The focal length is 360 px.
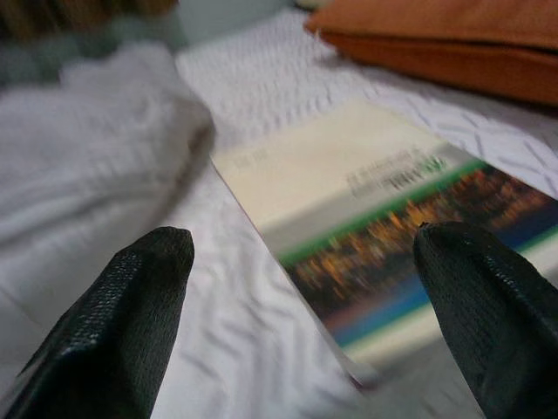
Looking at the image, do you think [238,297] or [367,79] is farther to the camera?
[367,79]

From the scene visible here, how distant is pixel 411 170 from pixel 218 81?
47.8 centimetres

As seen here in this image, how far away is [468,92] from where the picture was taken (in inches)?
15.65

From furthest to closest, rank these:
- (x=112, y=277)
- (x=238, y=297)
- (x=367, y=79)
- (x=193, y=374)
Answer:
(x=367, y=79)
(x=238, y=297)
(x=193, y=374)
(x=112, y=277)

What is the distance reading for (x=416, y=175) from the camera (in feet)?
0.991

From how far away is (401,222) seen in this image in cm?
26.4

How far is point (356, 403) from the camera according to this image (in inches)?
7.56

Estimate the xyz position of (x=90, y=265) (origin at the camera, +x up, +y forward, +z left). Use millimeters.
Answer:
(-40, 247, 135)

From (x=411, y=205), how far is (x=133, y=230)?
0.731 ft

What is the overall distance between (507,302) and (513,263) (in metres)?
0.010

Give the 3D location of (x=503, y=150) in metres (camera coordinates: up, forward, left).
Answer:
(0.052, 0.309, -0.196)

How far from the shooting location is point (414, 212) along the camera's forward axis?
0.269m

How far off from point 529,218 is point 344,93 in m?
0.295

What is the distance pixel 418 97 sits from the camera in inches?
16.37

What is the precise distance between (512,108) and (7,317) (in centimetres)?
44.7

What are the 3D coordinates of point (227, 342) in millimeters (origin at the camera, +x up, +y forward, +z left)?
(-82, 217, 33)

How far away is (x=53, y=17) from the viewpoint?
828 mm

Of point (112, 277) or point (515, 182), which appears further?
point (515, 182)

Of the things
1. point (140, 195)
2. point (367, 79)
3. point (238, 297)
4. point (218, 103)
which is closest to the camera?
point (238, 297)

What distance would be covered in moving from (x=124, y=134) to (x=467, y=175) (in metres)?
0.303

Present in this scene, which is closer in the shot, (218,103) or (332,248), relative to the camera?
(332,248)

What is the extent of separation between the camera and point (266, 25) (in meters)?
0.934

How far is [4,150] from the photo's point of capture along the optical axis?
21.39 inches
